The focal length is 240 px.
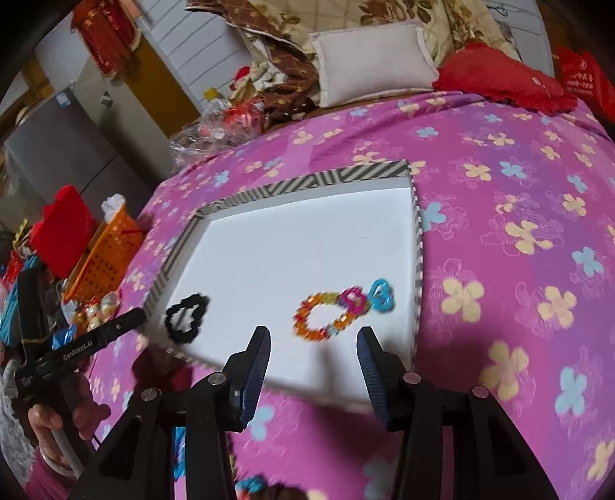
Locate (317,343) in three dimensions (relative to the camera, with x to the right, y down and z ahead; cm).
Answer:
(0.6, 5.5, 18.1)

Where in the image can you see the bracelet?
(338, 309)

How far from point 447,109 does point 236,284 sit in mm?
478

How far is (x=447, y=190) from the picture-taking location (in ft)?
0.702

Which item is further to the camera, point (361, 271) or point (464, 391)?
point (361, 271)

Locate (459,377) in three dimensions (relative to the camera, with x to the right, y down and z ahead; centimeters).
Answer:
(9.9, 6.8, 12.3)

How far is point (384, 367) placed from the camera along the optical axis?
0.277 ft

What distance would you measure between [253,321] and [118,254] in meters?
0.526

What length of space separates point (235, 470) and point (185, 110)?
1451 mm

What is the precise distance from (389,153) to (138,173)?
5.702 ft

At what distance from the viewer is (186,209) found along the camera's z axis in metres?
0.500

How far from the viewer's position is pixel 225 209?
0.345m

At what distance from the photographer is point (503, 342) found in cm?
11.9

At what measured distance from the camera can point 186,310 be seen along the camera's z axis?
0.895ft

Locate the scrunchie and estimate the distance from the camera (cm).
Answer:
(186, 317), 26.6 cm

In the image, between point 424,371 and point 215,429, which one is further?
point 424,371

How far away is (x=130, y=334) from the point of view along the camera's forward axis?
0.317 m

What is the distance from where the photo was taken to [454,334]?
0.141 metres

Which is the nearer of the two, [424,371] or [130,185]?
[424,371]
